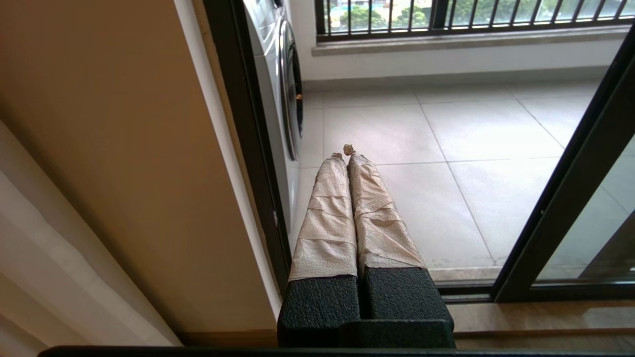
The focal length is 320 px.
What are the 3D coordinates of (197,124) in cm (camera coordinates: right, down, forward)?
(-16.8, -8.3, 44.9)

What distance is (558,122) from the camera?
1.67 m

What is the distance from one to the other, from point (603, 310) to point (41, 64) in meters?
1.42

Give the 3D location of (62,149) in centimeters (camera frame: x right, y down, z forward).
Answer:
(-38.1, -5.2, 47.4)

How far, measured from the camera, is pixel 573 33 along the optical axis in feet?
6.32

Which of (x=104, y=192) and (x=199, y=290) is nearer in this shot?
(x=104, y=192)

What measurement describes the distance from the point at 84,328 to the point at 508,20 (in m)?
2.49

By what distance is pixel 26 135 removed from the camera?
1.497 feet

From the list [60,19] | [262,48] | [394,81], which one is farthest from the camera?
[394,81]

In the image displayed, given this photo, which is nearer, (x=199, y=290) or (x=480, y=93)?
(x=199, y=290)

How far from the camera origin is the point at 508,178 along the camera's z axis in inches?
55.96

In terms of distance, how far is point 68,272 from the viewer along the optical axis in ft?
1.65

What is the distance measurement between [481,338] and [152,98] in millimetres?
1000

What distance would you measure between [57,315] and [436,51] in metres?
2.18

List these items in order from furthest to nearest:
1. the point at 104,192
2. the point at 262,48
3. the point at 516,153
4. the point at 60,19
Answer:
the point at 516,153, the point at 262,48, the point at 104,192, the point at 60,19

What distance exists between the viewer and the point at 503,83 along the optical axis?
2.00 meters

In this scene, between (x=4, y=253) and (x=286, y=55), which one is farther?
(x=286, y=55)

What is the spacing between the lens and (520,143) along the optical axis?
1586 mm

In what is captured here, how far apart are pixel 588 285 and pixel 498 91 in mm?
1352

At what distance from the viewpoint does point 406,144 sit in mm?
1643

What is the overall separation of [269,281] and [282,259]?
0.220ft

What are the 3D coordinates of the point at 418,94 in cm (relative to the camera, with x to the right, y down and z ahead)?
(63.0, -55.7, 198.4)

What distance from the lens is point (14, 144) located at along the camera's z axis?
41.8 cm
